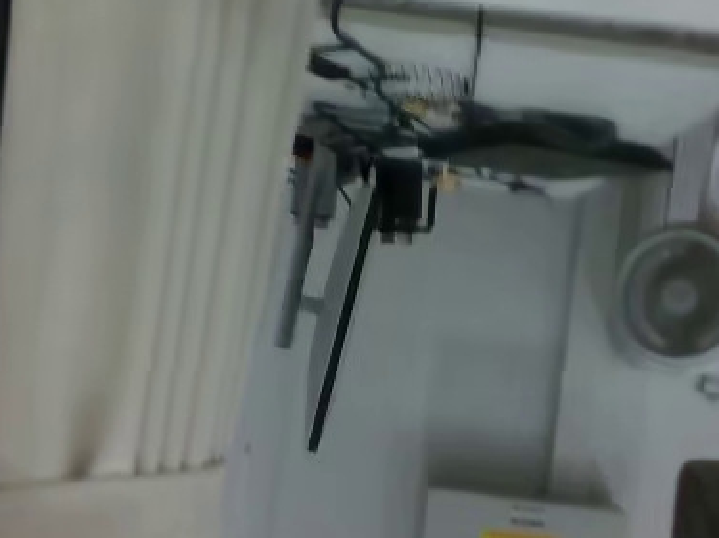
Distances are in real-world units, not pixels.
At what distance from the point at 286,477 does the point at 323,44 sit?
1.414 metres

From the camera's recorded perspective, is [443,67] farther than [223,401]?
Yes

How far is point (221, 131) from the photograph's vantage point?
0.724 metres

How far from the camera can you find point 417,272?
7.845 ft

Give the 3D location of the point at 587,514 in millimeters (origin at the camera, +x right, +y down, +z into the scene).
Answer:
(457, 492, 2367)

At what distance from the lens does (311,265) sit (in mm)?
1963

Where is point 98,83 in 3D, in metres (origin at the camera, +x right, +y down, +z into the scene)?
(-0.153, -0.110, 0.684)

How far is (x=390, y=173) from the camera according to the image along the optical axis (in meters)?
1.907

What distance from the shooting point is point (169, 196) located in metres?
0.706

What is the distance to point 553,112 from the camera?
1370mm

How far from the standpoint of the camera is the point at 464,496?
237.9 centimetres

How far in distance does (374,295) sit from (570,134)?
983 millimetres

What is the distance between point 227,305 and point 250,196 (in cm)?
7.4

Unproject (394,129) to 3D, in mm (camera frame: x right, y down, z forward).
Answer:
(48, -195, 1610)

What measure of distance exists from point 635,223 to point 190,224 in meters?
1.718

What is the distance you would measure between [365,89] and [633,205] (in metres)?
1.116

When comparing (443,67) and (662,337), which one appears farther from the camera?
(662,337)

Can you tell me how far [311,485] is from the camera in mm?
2419

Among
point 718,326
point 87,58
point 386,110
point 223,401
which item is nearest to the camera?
point 87,58

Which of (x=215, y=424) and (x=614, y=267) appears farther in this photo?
(x=614, y=267)

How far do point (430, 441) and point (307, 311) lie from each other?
1.845 ft

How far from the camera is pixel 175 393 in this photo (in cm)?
75.3

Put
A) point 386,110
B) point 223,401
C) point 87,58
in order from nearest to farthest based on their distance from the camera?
point 87,58 → point 223,401 → point 386,110
